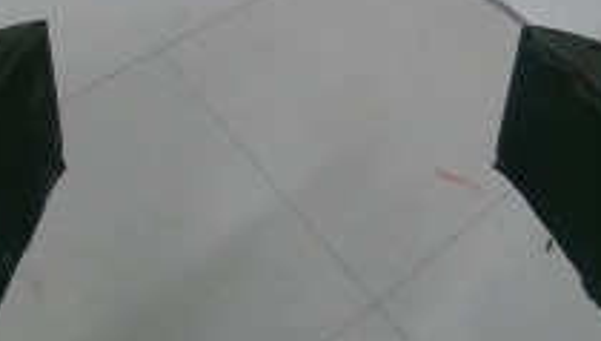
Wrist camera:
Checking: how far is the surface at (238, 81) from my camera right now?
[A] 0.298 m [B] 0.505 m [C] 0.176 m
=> [C]
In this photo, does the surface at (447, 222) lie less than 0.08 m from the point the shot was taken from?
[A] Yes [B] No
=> [B]
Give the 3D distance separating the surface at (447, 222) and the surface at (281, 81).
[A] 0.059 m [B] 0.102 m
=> [A]
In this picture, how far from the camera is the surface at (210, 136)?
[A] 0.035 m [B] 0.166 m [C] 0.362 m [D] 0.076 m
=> [B]
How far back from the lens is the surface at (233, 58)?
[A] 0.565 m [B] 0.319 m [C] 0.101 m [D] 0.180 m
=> [D]
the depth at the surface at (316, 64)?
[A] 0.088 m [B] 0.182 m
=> [B]
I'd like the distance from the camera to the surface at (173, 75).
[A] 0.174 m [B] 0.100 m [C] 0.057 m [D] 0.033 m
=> [A]
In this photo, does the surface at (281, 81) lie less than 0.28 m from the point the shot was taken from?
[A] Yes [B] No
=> [A]
